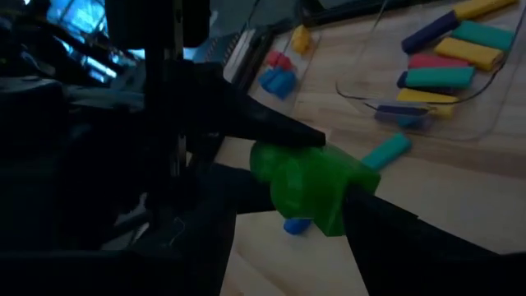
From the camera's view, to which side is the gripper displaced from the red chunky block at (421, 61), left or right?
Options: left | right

left

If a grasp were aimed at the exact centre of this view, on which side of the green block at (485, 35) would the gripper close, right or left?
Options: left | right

left

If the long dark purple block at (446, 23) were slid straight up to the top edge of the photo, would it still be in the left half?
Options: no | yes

no

